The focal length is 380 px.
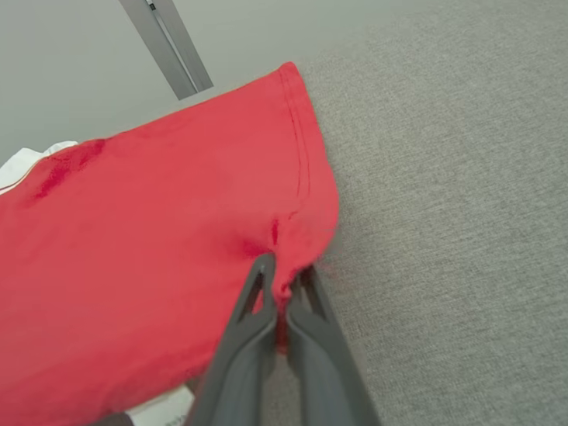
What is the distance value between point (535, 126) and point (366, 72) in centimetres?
14.0

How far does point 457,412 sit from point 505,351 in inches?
1.25

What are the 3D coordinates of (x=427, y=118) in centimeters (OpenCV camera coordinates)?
(9.3, -6.1, 25.5)

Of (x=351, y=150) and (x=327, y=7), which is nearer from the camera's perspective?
(x=351, y=150)

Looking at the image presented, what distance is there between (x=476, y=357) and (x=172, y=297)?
0.451ft

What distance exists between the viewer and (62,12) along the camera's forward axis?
24.40 inches

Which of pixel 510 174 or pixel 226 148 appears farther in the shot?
pixel 226 148

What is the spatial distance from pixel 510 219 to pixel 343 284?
0.086 metres

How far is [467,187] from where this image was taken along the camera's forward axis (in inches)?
8.19

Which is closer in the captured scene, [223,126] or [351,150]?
[351,150]

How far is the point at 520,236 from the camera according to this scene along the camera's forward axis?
181mm

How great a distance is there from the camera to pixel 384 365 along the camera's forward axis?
0.161 metres

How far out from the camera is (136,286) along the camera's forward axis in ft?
0.674

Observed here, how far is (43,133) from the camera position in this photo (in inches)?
29.64

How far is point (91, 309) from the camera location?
204 millimetres

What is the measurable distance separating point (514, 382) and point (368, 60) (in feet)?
0.902

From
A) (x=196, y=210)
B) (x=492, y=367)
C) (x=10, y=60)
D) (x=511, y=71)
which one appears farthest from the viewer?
(x=10, y=60)

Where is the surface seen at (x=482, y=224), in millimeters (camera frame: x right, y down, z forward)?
(97, 6, 191)

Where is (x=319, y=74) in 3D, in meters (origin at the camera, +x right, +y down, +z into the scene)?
(0.031, -0.122, 0.349)

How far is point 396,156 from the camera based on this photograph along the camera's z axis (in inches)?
9.41

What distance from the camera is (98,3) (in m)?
0.619

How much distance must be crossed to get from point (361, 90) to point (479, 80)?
8.1 cm

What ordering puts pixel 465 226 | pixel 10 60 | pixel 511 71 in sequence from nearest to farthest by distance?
pixel 465 226
pixel 511 71
pixel 10 60
